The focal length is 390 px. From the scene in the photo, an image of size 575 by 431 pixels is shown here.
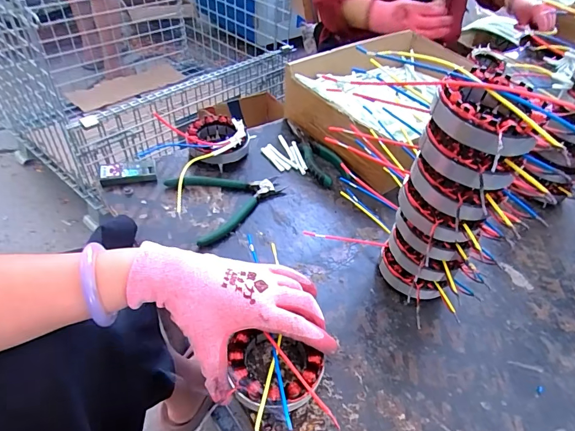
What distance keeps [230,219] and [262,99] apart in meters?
0.841

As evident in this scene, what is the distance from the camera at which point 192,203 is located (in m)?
0.510

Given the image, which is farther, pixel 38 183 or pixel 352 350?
pixel 38 183

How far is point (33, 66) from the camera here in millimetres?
1124

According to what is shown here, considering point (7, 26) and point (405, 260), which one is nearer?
point (405, 260)

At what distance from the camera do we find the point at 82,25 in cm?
152.3

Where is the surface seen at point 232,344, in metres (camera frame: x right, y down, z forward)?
(-0.048, 0.119, 0.349)

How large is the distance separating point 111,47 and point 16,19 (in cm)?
56.7

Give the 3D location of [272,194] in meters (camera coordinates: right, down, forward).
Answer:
(-0.018, -0.026, 0.528)

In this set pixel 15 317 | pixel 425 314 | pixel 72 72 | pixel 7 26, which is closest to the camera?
pixel 15 317

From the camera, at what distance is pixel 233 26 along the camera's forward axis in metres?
1.526

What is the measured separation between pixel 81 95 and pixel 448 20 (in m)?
1.340

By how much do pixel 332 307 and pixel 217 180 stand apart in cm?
23.7

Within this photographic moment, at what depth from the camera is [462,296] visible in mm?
423

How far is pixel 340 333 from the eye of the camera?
0.391m

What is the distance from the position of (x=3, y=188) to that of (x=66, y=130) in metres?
0.552

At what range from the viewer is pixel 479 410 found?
339mm

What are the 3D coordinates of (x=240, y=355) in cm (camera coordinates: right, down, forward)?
(-4.1, 12.5, 33.8)

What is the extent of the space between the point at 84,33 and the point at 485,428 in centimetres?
173.7

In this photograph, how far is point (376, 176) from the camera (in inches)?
21.48

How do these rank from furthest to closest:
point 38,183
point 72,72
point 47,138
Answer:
point 72,72
point 38,183
point 47,138

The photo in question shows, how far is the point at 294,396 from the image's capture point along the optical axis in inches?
12.26

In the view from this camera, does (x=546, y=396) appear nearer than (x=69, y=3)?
Yes
